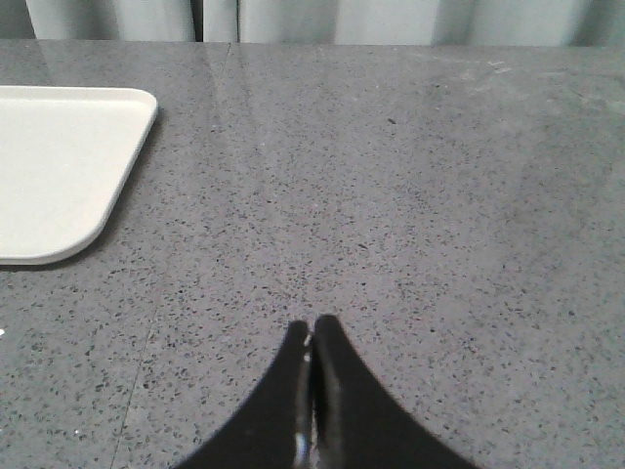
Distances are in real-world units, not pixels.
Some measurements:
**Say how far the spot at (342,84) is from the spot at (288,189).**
19.2 cm.

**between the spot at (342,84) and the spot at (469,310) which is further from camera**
The spot at (342,84).

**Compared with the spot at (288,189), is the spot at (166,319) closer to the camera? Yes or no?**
Yes.

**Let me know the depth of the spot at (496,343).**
25.8 cm.

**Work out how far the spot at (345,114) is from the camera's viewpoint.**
45.1 cm.

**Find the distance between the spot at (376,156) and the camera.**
39.6 cm.

